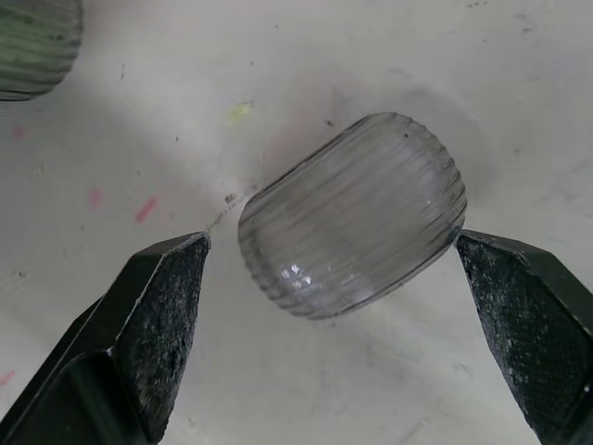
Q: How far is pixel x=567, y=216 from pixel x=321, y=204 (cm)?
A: 7.6 cm.
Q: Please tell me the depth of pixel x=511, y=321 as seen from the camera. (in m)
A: 0.076 m.
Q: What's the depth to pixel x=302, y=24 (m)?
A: 0.110 m.
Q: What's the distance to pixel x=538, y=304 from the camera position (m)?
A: 0.067 m.
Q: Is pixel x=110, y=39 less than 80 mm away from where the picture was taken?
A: No.
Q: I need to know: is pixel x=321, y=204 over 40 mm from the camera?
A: Yes.
